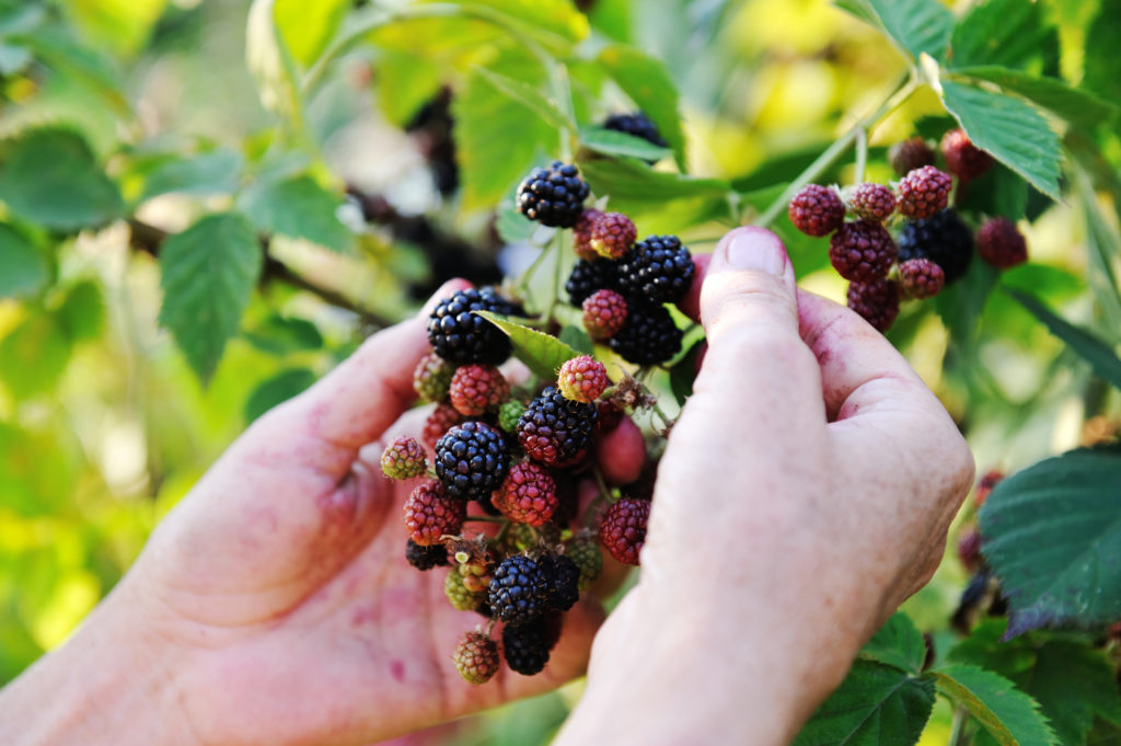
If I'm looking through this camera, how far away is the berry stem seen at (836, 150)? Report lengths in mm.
about 315 mm
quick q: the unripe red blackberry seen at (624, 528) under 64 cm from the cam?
yes
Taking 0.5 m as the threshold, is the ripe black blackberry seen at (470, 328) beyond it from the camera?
no
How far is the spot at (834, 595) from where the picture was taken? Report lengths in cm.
about 25.1 cm
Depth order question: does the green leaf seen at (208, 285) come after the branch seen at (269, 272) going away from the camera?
no
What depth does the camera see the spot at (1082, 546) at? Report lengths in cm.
about 32.0 cm
